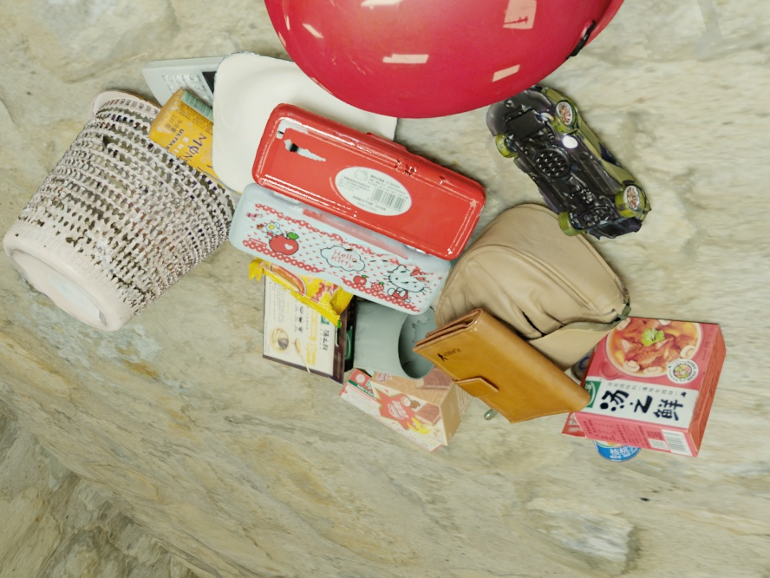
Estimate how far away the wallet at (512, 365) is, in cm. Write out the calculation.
Opposite edges: (451, 321), (568, 412)
Real size ≈ 13.4 cm
Size in the image = √((568 − 451)² + (412 − 321)²) = 148 px
Focal length ≈ 800 px
Distance from the camera = focal length × real size ÷ size in the image = 800 × 13.4 ÷ 148 = 72.4 cm
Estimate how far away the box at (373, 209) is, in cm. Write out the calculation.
Opposite edges: (251, 168), (465, 246)
Real size ≈ 20.2 cm
Size in the image = √((465 − 251)² + (246 − 168)²) = 228 px
Distance from the camera = focal length × real size ÷ size in the image = 800 × 20.2 ÷ 228 = 70.9 cm
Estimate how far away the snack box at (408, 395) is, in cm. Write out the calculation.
Opposite edges: (375, 400), (471, 400)
Real size ≈ 11.6 cm
Size in the image = 471 − 375 = 96 px
Distance from the camera = focal length × real size ÷ size in the image = 800 × 11.6 ÷ 96 = 96.7 cm
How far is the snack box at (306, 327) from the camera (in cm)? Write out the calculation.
Opposite edges: (264, 278), (341, 382)
Real size ≈ 14.3 cm
Size in the image = √((341 − 264)² + (382 − 278)²) = 129 px
Distance from the camera = focal length × real size ÷ size in the image = 800 × 14.3 ÷ 129 = 88.7 cm
